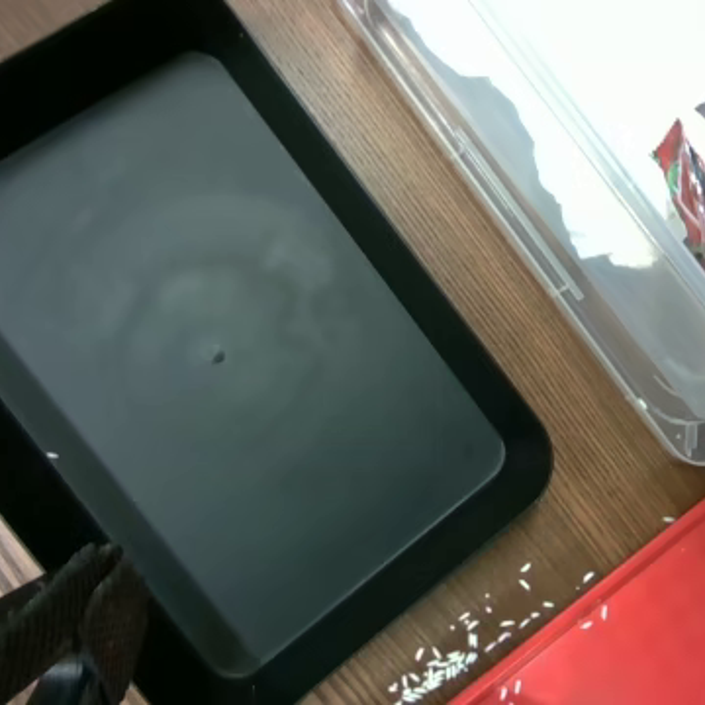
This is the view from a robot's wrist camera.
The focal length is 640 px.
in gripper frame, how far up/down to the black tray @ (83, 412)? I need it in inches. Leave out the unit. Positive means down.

2.8

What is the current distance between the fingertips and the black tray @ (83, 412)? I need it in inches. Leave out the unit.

9.5

